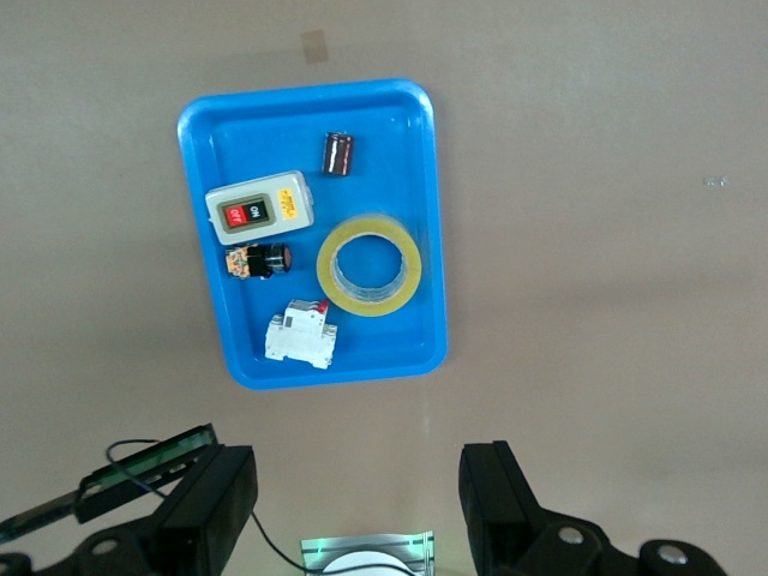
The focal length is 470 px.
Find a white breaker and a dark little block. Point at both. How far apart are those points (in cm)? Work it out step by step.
White breaker: at (301, 337), depth ~ 53.7 cm
Dark little block: at (340, 154), depth ~ 49.0 cm
Difference in the image plane ~ 20.4 cm
Depth difference = 53.7 - 49.0 = 4.7 cm
Total distance = sqrt(difference in the image plane**2 + depth difference**2) = sqrt(20.4**2 + 4.7**2) = 20.9 cm
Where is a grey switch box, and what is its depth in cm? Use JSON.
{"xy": [258, 208], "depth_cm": 47.4}
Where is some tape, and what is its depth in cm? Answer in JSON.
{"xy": [369, 268], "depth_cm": 55.5}
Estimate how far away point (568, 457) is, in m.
0.65
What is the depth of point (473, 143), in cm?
51.6
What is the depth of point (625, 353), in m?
0.60
